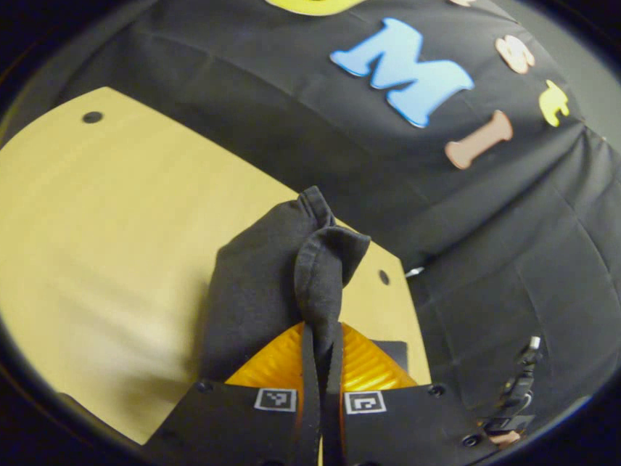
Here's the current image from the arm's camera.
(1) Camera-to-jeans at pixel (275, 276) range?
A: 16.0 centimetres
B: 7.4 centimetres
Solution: A
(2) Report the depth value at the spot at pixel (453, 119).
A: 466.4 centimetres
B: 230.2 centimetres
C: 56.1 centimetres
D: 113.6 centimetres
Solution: C
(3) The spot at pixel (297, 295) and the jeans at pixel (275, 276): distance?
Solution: 2.4 centimetres
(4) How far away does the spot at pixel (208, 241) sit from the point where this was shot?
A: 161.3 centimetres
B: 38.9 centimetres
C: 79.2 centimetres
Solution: B
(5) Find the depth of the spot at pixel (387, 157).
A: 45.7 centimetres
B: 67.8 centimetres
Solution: B
